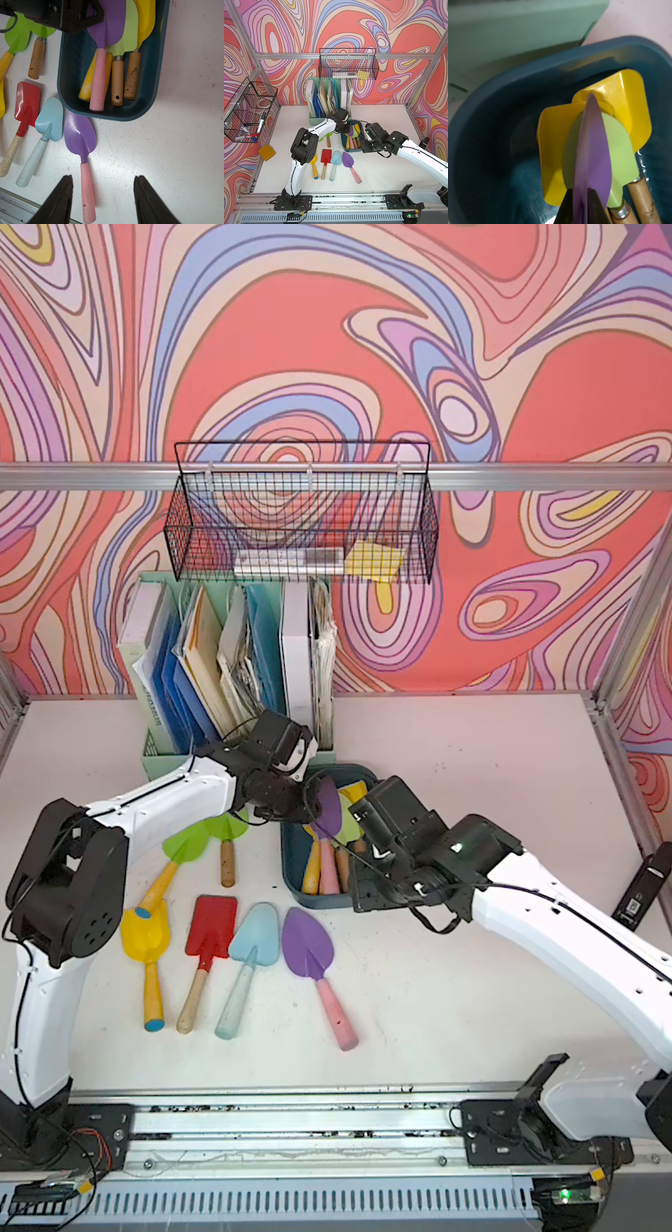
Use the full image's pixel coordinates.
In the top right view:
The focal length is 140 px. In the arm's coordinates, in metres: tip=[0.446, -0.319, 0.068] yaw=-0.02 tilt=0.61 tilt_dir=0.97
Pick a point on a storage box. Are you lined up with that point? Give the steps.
Storage box: pixel (448, 148)
Going straight down, the gripper lands at: (563, 173)
Gap right in the picture ~ -0.066 m
Gap up in the picture ~ 0.038 m
Picture right, in the arm's axes = (cos(yaw), sin(yaw)) = (cos(-0.02), sin(-0.02)) = (1.000, -0.020)
Picture up, in the arm's axes = (-sin(yaw), cos(yaw)) = (0.020, 1.000)
Move = gap right * picture right + gap up * picture up = -0.066 * (1.000, -0.020) + 0.038 * (0.020, 1.000) = (-0.065, 0.039) m
Target = tip + move = (0.446, -0.319) + (-0.065, 0.039) = (0.381, -0.280) m
Distance to move = sqrt((-0.065)**2 + 0.039**2) = 0.076 m
Lined up (within 0.02 m)? 0.076 >= 0.02, so no
